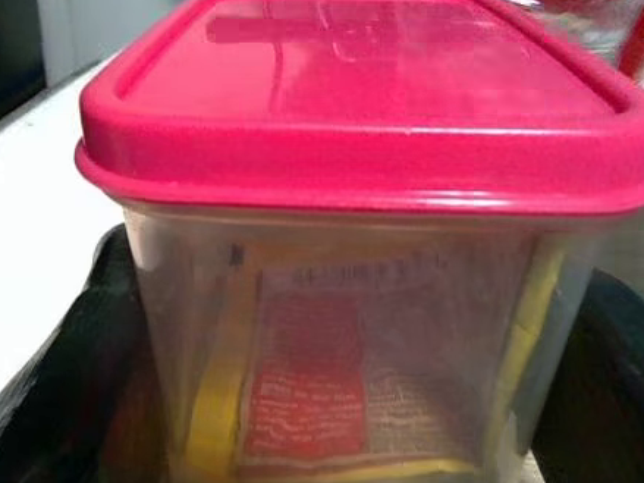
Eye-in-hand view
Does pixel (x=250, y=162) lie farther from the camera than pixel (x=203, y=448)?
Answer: Nope
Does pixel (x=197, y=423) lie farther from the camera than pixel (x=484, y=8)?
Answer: Nope
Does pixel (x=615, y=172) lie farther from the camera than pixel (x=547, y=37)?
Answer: Nope
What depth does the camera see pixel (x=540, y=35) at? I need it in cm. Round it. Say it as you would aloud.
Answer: Nine centimetres
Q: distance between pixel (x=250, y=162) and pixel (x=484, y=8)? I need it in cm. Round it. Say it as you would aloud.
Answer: Eight centimetres
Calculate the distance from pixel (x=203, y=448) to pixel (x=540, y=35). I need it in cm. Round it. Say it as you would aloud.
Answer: Eight centimetres
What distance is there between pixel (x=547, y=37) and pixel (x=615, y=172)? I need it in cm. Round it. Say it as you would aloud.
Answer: Four centimetres
